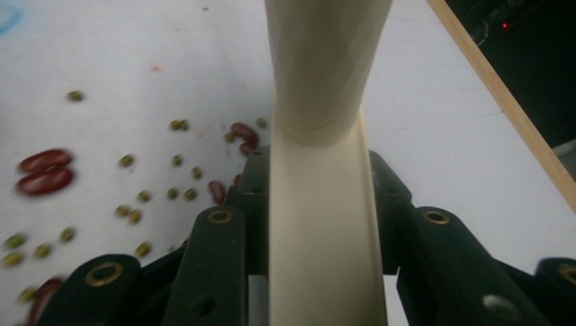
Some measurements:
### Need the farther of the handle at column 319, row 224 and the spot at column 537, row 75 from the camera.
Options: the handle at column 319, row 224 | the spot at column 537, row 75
the spot at column 537, row 75

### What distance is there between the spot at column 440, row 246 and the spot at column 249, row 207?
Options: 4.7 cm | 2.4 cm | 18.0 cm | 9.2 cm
4.7 cm

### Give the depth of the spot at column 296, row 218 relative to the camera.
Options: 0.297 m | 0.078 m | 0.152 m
0.078 m

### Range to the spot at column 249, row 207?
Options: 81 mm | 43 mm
81 mm

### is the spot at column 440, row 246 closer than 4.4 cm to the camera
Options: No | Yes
No

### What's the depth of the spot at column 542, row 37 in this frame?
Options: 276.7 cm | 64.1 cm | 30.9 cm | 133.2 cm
133.2 cm

